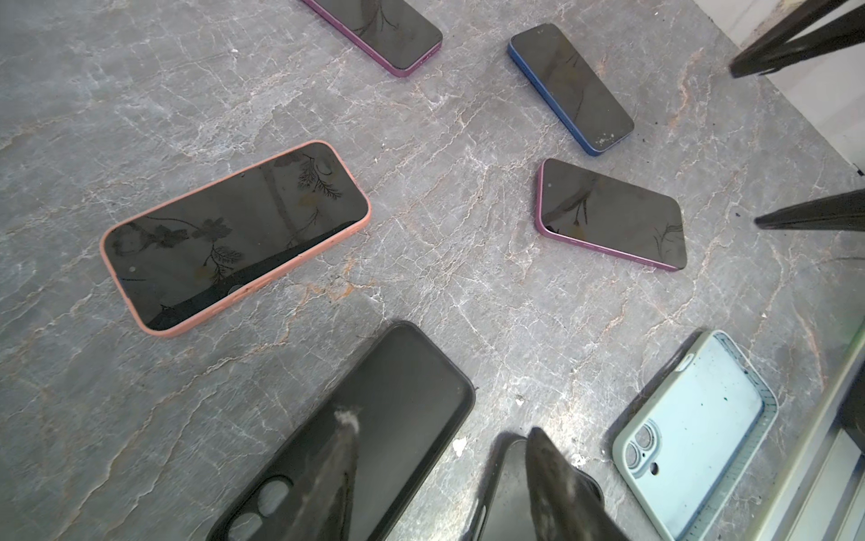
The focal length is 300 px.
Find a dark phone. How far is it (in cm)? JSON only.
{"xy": [587, 107], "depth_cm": 30.6}
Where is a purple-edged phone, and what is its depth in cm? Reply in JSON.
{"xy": [599, 213], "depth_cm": 26.6}
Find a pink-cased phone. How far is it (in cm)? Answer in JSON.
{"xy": [302, 258], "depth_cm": 20.0}
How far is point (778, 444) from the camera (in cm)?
24.2
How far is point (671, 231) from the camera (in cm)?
27.9
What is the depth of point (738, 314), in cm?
27.5
